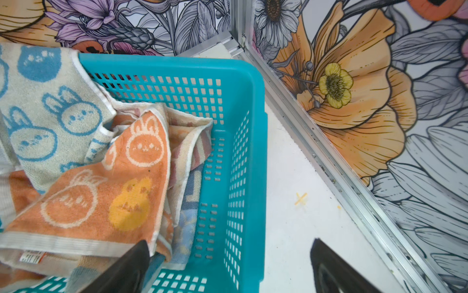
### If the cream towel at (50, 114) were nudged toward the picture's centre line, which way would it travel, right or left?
right

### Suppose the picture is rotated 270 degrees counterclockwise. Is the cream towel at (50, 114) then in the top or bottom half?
top

